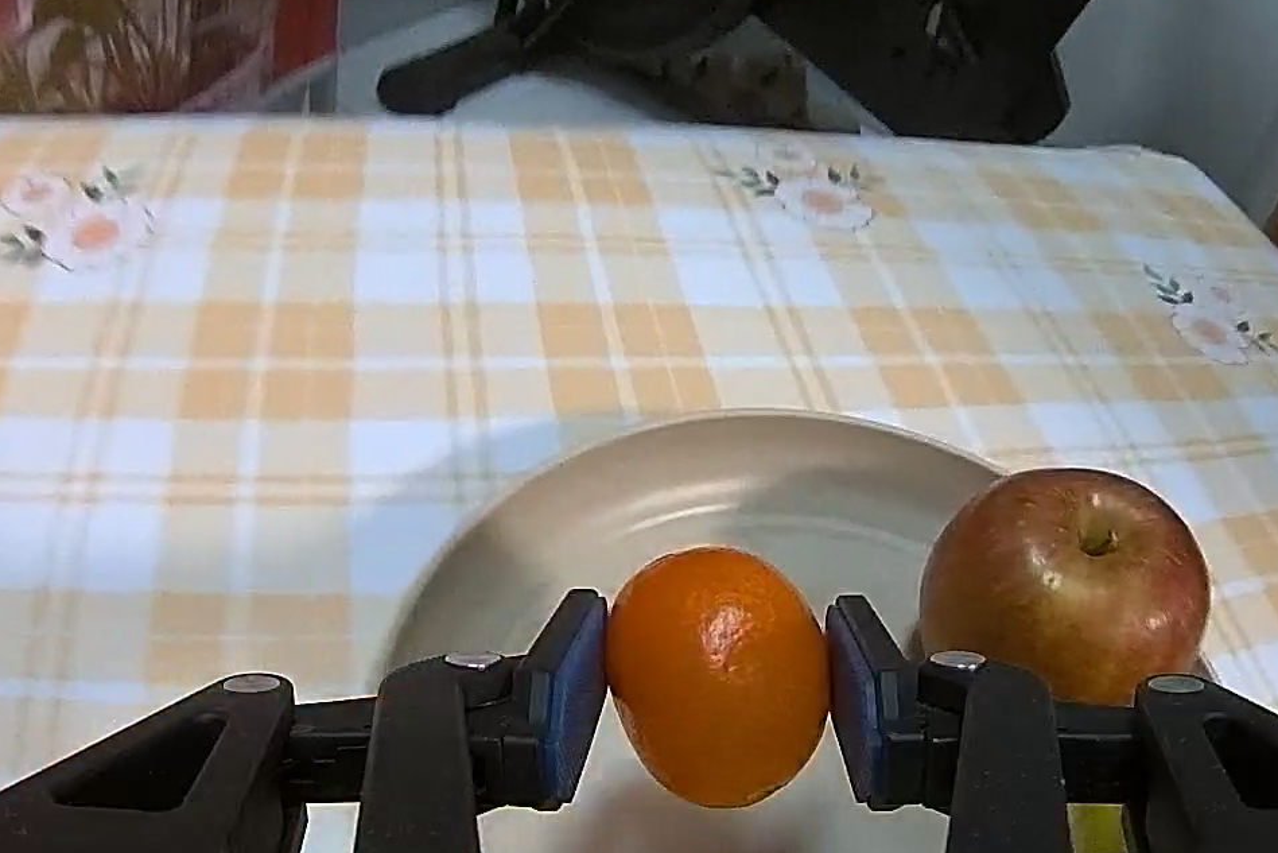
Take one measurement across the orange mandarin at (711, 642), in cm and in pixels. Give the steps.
True size: about 3.9 cm
Endpoints: (688, 548), (752, 804)
Size in the image = sqrt((752 - 688)^2 + (804 - 548)^2) = 264 px
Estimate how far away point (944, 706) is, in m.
0.107
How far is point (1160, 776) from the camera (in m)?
0.076
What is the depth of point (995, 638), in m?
0.193
